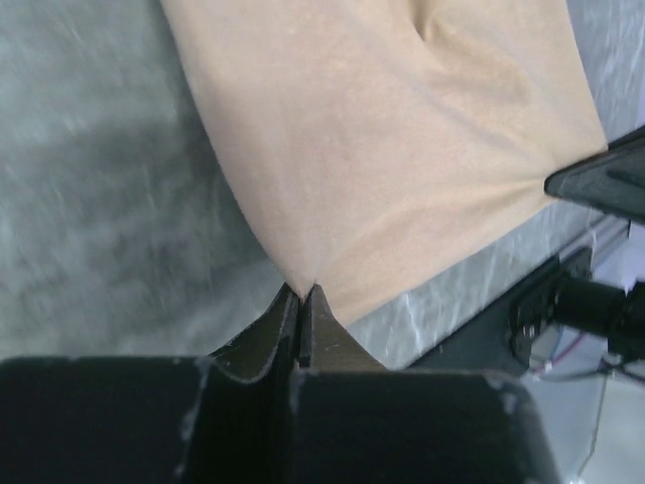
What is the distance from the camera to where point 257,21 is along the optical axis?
6.57 inches

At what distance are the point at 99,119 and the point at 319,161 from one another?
0.320 feet

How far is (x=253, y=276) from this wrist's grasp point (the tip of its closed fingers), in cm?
6.0

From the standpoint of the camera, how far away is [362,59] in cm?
20.0

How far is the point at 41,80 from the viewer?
0.132m

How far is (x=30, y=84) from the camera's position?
13.1 centimetres

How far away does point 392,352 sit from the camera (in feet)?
0.965

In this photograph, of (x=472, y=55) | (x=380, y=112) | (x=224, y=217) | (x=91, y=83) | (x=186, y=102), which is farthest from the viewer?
(x=472, y=55)

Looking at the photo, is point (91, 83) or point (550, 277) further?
point (550, 277)

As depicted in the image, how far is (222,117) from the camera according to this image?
0.164m

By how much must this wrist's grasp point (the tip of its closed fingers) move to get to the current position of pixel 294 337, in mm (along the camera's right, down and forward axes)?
(-1, 5, -53)

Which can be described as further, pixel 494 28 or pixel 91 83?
pixel 494 28

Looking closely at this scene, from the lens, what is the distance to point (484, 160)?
0.810ft

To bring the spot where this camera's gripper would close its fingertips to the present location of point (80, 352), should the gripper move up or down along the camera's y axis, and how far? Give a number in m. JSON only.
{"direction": "down", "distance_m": 0.026}

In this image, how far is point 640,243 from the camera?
63.8cm

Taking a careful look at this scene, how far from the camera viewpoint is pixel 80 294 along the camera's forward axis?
0.503 feet

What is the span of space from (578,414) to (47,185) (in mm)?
858

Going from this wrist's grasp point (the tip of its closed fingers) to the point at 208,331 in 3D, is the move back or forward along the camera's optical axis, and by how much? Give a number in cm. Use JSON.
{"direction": "forward", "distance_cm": 4.3}

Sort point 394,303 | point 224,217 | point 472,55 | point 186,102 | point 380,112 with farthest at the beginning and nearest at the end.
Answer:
point 394,303 > point 472,55 > point 380,112 > point 224,217 > point 186,102

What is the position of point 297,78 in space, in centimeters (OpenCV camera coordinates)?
(-1.1, -7.8, 18.4)

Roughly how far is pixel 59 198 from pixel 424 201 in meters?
0.181

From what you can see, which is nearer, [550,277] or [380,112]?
[380,112]

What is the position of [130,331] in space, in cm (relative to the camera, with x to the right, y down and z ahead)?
(-8.2, 3.7, 16.8)

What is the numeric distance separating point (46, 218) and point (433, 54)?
20.8 cm

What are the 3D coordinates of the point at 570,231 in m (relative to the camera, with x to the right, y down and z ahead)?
(0.305, -0.016, 0.477)

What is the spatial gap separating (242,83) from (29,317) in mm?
123

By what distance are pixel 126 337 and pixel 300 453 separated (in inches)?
6.41
